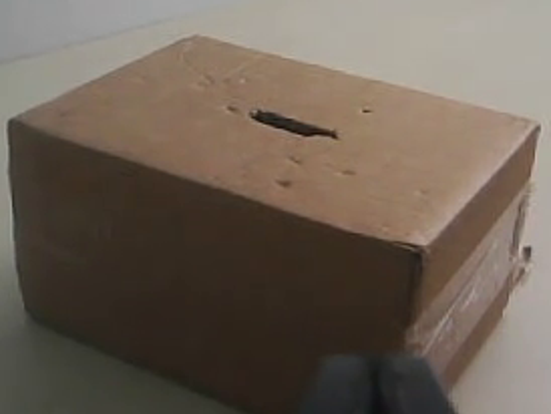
Give the depth of the spot at (x=344, y=131) relative to the camera. Give it in metres.
=> 0.422
In this picture, how far from the camera is the spot at (x=222, y=27), in metres?
=> 0.825
Which has the larger depth value, the spot at (x=246, y=218) or the spot at (x=81, y=366)?
=> spot at (x=81, y=366)
distance from camera to the spot at (x=53, y=203), in metres?
=> 0.430
Is the camera more than 0.58 m away from the spot at (x=117, y=336)?
=> nope
The spot at (x=81, y=366) and the spot at (x=246, y=218): distance, in metres?
=> 0.124
If you measured straight from the spot at (x=344, y=131) to the spot at (x=53, y=203) with a ruler, what would you get, in metres?
=> 0.126
